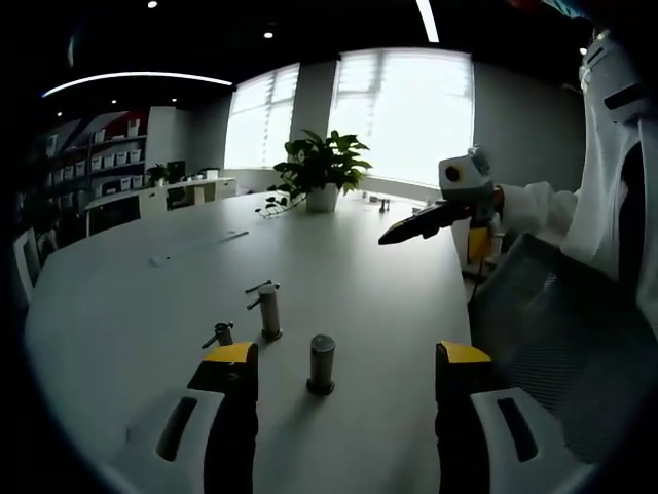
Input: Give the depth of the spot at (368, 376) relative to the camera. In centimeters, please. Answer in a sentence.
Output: In camera coordinates, the spot at (368, 376) has a depth of 20.0 centimeters.
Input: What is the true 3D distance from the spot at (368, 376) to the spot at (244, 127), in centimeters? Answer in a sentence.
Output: The straight-line distance between the spot at (368, 376) and the spot at (244, 127) is 419.6 centimeters.
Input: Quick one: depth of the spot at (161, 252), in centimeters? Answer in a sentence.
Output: In camera coordinates, the spot at (161, 252) has a depth of 39.2 centimeters.
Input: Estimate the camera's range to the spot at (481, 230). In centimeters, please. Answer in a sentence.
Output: Along the camera's viewing axis, the spot at (481, 230) is 19.8 centimeters out.
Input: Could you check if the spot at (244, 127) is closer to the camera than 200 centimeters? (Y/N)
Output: N.
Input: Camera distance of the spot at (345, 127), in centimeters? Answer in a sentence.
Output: The spot at (345, 127) has a depth from the camera of 242.6 centimeters.
